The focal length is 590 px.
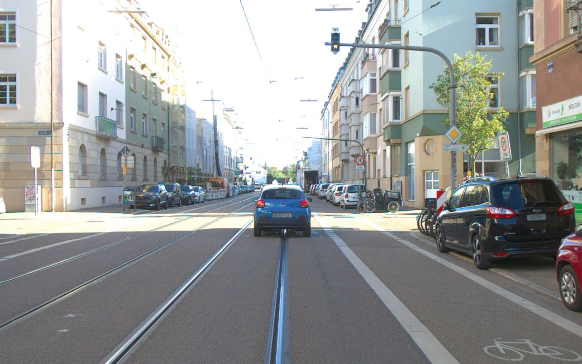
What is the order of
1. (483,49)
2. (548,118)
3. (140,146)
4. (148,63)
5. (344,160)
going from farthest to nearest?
(344,160)
(148,63)
(140,146)
(483,49)
(548,118)

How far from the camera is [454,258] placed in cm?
1274

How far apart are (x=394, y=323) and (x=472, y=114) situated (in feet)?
79.9

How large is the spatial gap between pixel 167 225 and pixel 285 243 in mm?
9098

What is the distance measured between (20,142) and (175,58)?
100 ft

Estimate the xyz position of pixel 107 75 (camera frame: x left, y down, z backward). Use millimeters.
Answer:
(12599, -7002, -40723)

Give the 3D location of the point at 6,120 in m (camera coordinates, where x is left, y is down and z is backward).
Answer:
(15.71, -3.25, -32.81)

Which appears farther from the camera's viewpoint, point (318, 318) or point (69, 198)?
point (69, 198)

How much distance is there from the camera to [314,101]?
176ft

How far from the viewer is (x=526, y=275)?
1015 cm

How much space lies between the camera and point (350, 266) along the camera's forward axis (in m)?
11.1

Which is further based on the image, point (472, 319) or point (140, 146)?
point (140, 146)

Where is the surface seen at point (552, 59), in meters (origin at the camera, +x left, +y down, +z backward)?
(-7.53, -3.36, -16.84)

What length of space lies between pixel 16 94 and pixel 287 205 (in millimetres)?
22616

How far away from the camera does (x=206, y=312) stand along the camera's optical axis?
23.7 ft

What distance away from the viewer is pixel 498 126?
92.7ft

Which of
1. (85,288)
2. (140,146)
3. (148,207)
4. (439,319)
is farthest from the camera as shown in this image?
(140,146)

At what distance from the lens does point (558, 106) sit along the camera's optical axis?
1628 centimetres

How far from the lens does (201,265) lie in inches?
450

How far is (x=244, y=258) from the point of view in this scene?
12299 mm

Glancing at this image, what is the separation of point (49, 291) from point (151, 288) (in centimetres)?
151

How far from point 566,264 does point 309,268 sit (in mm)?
4566

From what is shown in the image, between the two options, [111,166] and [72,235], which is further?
[111,166]
